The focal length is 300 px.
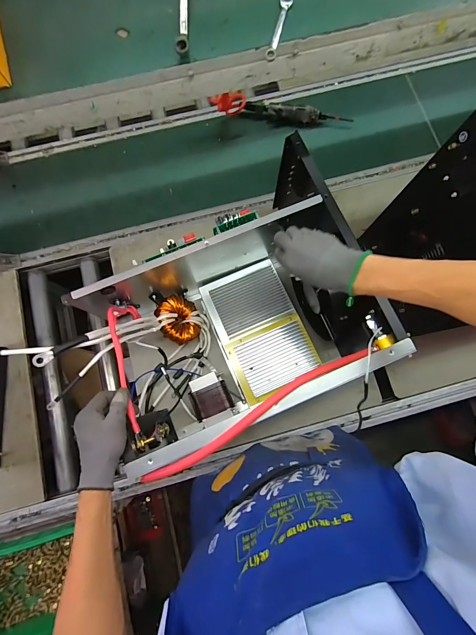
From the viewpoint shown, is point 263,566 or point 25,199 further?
point 25,199

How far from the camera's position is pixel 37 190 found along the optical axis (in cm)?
87.3

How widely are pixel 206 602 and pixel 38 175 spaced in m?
1.070

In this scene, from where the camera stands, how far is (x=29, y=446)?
724 millimetres

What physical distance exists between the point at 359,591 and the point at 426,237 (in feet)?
1.854

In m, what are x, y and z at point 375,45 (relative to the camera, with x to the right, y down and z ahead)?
(0.239, -0.472, 0.515)

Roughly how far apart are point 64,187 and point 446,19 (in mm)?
945

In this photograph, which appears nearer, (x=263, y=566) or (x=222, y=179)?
(x=263, y=566)

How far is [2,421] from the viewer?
740 millimetres

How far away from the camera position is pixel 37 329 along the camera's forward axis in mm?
807

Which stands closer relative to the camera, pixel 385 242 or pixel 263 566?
pixel 263 566

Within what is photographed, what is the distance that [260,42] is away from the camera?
479 mm

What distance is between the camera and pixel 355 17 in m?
0.498

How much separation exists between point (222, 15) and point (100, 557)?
823 mm

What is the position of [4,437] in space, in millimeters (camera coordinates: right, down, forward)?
(-570, 295, 727)

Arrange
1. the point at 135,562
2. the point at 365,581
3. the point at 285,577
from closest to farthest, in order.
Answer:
the point at 365,581
the point at 285,577
the point at 135,562

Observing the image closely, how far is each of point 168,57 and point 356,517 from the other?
670mm

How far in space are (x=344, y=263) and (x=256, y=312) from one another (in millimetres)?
304

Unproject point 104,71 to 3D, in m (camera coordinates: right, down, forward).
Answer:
(-0.213, -0.392, 0.474)

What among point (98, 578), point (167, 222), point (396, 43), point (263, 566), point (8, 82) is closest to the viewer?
point (263, 566)

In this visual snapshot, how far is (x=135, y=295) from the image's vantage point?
0.707m

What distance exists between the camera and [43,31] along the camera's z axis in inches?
18.91

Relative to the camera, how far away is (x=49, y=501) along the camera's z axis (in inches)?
28.26
